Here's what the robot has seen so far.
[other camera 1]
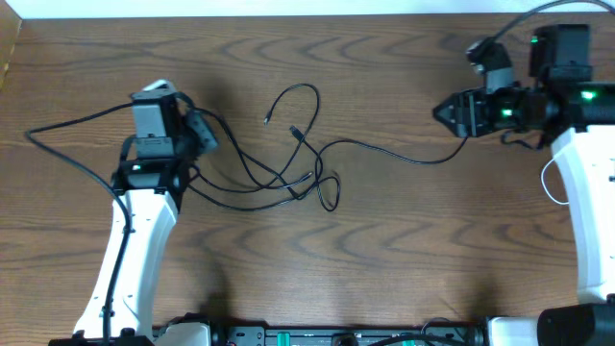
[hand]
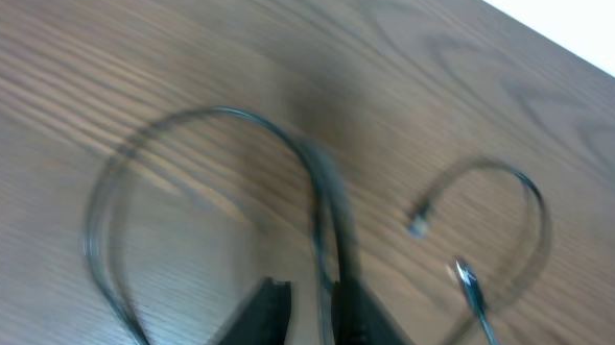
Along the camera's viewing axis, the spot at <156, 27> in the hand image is 0.289 m out.
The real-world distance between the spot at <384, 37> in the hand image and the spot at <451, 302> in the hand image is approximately 0.262 m.
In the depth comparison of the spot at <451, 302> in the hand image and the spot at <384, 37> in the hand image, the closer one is the spot at <451, 302> in the hand image.
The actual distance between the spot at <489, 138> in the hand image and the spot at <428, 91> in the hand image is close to 0.080 m.
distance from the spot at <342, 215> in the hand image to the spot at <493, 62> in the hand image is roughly 0.257 m
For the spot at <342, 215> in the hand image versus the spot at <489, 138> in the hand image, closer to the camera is the spot at <342, 215> in the hand image.
